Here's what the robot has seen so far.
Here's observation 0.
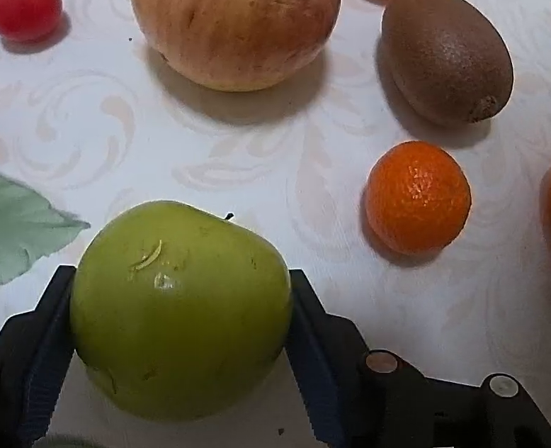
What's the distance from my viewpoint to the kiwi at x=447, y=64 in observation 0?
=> 13.5 cm
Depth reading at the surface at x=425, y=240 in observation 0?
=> 12.8 cm
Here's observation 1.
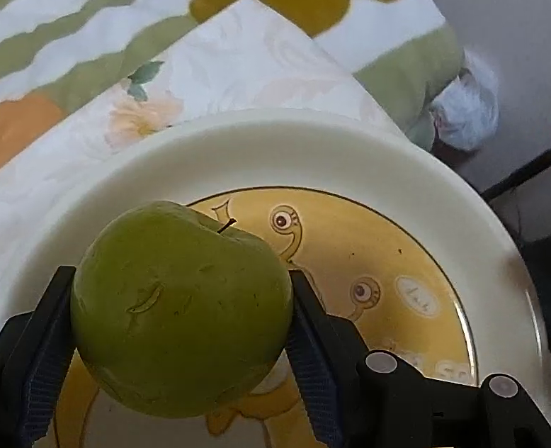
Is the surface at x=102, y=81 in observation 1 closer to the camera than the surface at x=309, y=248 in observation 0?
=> no
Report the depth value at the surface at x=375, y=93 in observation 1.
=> 36.9 cm
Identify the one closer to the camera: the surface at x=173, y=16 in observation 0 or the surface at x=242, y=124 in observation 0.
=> the surface at x=173, y=16 in observation 0
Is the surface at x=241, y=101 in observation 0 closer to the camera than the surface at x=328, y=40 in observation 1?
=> yes
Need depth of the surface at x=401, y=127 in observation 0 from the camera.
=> 16.3 cm
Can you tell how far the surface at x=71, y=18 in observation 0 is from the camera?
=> 15.7 cm
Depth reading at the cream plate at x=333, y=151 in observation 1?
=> 16.0 cm
